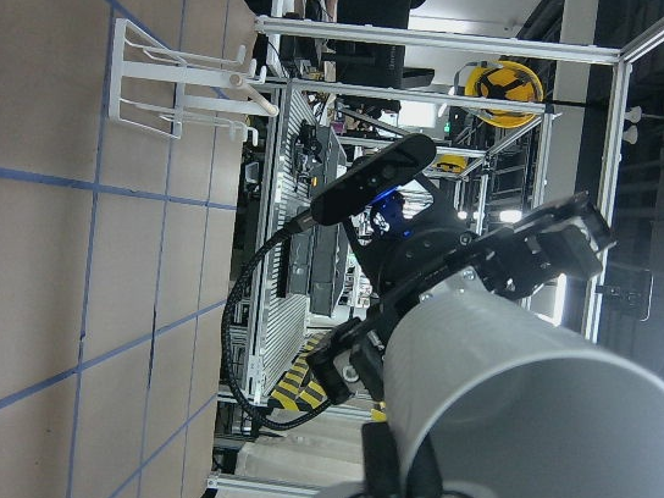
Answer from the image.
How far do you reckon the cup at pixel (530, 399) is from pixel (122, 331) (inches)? About 23.3 inches.
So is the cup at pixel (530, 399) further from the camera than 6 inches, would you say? Yes.
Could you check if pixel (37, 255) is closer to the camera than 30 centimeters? No.
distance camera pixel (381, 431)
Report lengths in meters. About 0.150 meters.
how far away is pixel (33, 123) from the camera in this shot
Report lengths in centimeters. About 51.2 centimeters.
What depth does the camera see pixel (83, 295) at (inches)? About 24.1 inches.
